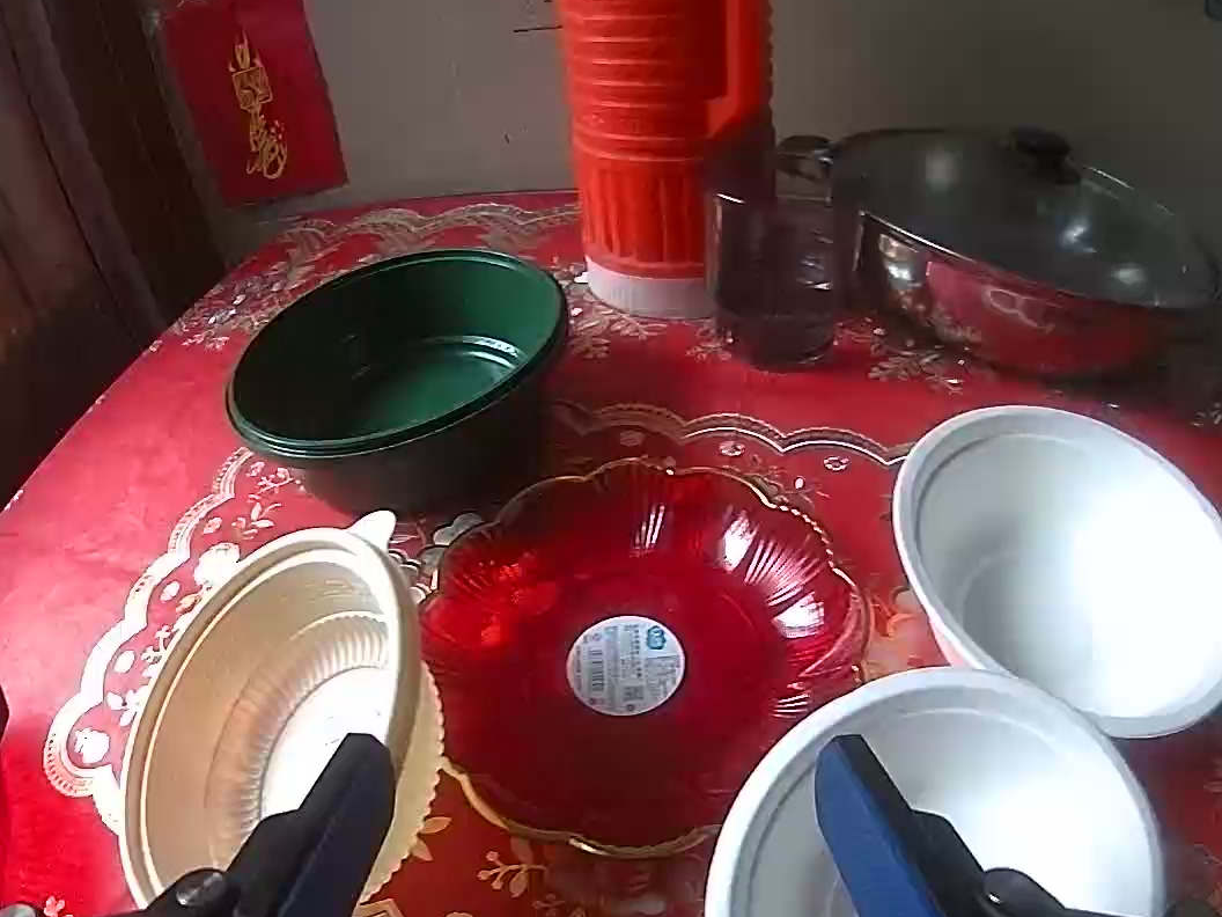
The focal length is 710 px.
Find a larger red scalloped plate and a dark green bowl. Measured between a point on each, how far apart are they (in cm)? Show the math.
Larger red scalloped plate: pixel (640, 625), depth: about 27.5 cm
Dark green bowl: pixel (395, 384), depth: about 39.5 cm
Gap across the image: about 18.5 cm
Depth gap = 39.5 - 27.5 = 12.0 cm
Total distance = sqrt(gap across the image^2 + depth gap^2) = sqrt(18.5^2 + 12.0^2) = 22.1 cm
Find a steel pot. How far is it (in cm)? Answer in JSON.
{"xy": [1000, 249], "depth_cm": 39.6}
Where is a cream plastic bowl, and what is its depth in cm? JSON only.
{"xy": [1064, 557], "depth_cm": 26.0}
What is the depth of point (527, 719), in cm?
25.3
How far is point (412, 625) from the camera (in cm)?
18.4
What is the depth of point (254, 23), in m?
0.486
